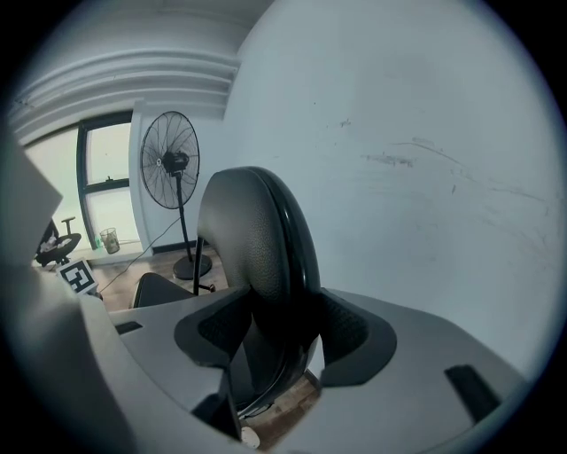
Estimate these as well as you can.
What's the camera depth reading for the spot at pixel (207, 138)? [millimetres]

1280 mm or so.

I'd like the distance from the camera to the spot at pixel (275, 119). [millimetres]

Depth: 456 mm.

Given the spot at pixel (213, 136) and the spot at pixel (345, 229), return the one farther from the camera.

The spot at pixel (213, 136) is further away.

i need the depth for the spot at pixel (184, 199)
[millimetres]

It's roughly 979 mm from the lens.

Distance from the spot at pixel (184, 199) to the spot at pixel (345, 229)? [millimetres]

Straight line: 1223 mm.

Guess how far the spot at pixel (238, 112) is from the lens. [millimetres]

It's 801 mm away.

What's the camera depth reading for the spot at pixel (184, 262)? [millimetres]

It's roughly 1228 mm from the lens.

